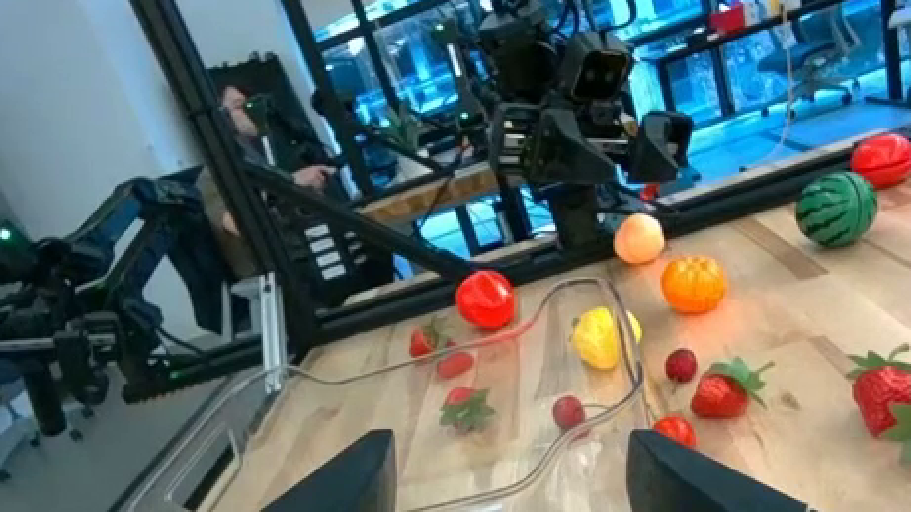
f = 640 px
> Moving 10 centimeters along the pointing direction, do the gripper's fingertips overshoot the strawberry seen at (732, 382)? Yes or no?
No.
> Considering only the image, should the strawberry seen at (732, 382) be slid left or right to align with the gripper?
Left.
